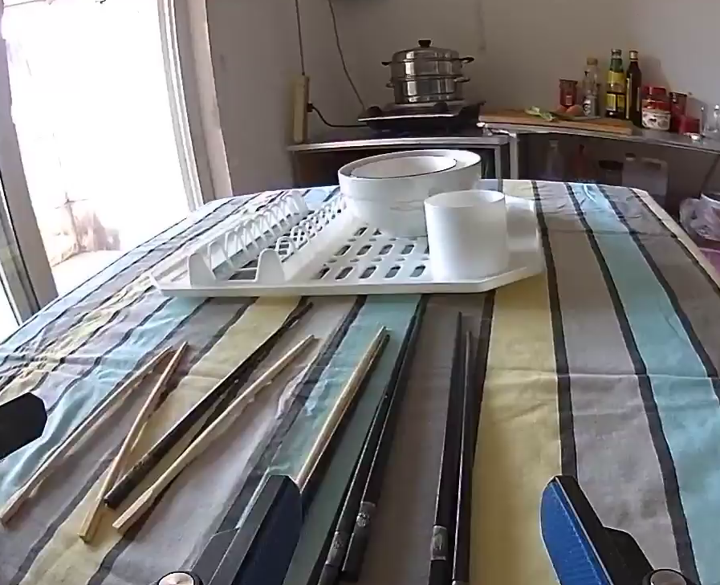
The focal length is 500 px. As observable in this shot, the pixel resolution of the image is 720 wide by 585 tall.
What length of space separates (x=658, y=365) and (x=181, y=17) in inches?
58.66

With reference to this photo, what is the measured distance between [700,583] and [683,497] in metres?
0.049

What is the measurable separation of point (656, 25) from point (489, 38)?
0.607 m

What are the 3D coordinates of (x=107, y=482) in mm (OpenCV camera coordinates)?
(-144, 99, 235)

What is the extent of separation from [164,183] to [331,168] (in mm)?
602

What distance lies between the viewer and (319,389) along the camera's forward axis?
297 mm

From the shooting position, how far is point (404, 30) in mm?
1718

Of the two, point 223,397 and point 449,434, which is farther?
point 223,397

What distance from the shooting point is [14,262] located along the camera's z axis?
96.7cm

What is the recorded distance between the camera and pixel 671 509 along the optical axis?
0.173 meters

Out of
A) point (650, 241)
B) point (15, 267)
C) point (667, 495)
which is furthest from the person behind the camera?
point (15, 267)

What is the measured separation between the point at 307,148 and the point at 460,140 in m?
0.505

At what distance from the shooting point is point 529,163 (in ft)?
5.027

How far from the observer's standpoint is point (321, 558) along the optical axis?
0.185m

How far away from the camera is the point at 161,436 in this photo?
0.900 feet

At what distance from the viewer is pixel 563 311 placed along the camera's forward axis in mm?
349

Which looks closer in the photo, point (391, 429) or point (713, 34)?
point (391, 429)

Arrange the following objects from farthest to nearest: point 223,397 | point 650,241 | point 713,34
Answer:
point 713,34 → point 650,241 → point 223,397

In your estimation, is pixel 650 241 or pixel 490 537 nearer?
pixel 490 537

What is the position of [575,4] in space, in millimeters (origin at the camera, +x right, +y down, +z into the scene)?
(701, -1042, 1400)

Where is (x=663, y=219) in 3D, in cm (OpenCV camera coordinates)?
(37.2, -10.3, 53.0)

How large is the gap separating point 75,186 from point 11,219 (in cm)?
249.3

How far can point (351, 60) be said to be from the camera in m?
1.853
